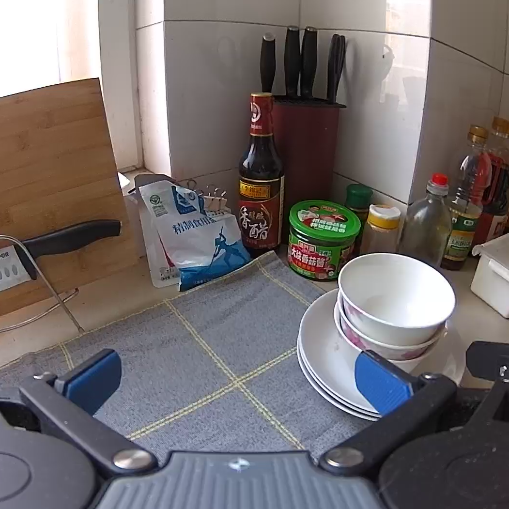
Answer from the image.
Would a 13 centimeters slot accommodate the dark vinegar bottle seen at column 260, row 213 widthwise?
yes

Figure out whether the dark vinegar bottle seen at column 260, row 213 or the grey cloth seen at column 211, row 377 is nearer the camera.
the grey cloth

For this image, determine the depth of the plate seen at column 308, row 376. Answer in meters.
0.339 meters

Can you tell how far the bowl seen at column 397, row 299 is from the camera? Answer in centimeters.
34.6 centimeters

